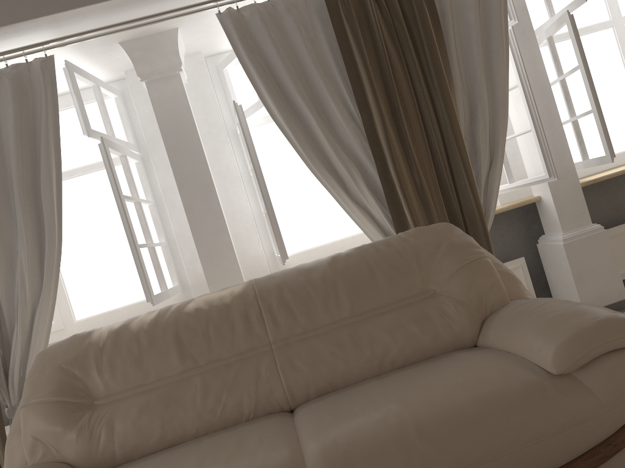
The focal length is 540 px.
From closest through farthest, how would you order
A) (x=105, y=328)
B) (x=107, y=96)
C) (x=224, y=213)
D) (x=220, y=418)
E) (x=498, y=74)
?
(x=220, y=418)
(x=105, y=328)
(x=498, y=74)
(x=224, y=213)
(x=107, y=96)

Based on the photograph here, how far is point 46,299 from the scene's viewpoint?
8.53ft

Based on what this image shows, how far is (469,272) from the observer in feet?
6.54

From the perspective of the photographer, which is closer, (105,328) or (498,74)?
(105,328)

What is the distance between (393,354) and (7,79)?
2204 millimetres

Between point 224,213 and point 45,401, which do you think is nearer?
point 45,401

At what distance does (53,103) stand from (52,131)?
0.14 metres

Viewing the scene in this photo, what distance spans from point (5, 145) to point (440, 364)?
7.39 feet

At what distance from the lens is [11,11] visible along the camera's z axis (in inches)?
96.1

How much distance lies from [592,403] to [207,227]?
7.07ft

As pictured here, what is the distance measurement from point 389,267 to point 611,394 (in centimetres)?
85

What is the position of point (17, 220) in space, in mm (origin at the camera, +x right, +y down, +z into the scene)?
(-1408, -66, 2583)

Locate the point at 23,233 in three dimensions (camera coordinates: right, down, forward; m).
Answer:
(-1.37, 0.00, 2.57)

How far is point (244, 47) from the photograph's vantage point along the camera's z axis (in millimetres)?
2717

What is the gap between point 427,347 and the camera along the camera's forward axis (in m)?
1.92

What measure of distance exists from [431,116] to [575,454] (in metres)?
1.78

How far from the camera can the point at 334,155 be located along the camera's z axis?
2.75 meters

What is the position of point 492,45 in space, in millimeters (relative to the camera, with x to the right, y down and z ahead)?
(960, -1009, 2891)

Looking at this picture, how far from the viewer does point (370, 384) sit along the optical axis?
1796 millimetres

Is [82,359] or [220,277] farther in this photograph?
[220,277]

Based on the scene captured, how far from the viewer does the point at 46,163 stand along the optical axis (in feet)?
8.52

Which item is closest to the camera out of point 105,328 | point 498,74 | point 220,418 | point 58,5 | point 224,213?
point 220,418

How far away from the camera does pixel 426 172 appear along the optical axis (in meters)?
2.77
